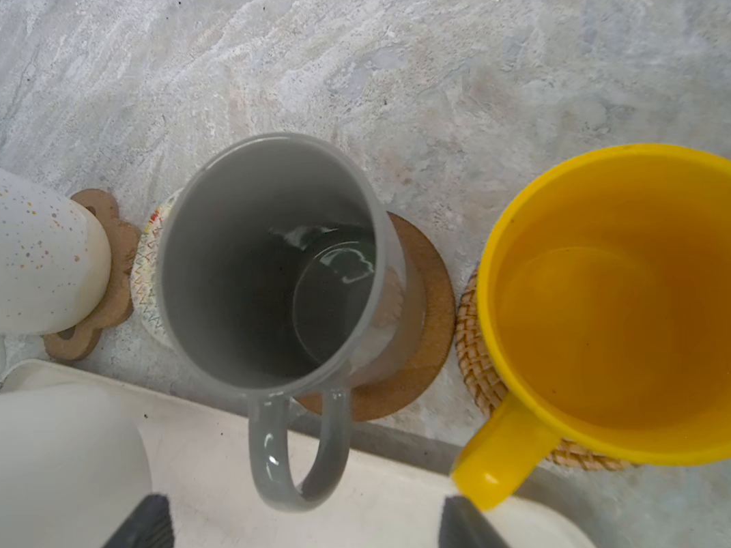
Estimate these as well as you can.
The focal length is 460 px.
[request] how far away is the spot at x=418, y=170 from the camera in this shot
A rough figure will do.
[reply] Roughly 0.27 m from the viewpoint.
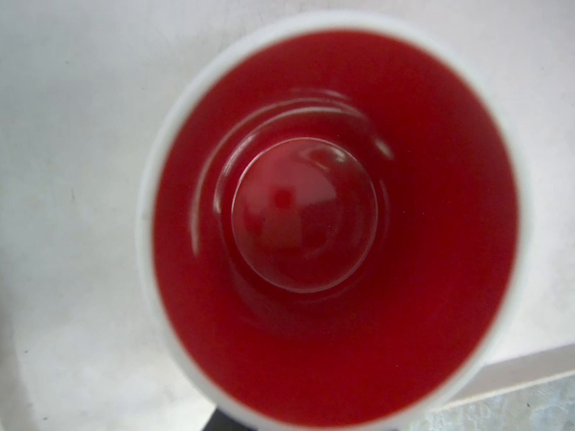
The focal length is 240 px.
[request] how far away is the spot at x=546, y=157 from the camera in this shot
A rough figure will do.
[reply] Roughly 0.13 m from the viewpoint.
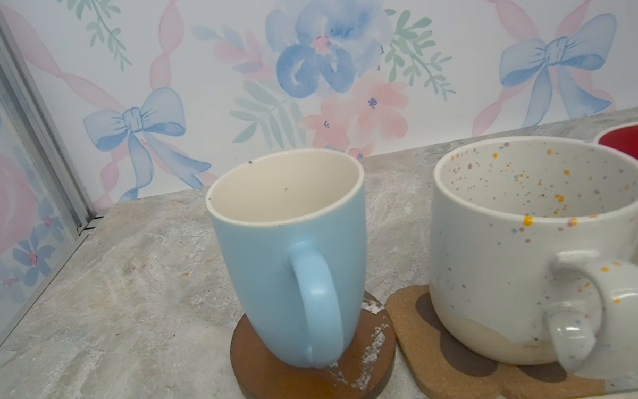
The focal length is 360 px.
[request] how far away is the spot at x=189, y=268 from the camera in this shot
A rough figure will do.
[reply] Roughly 0.34 m from the viewpoint.
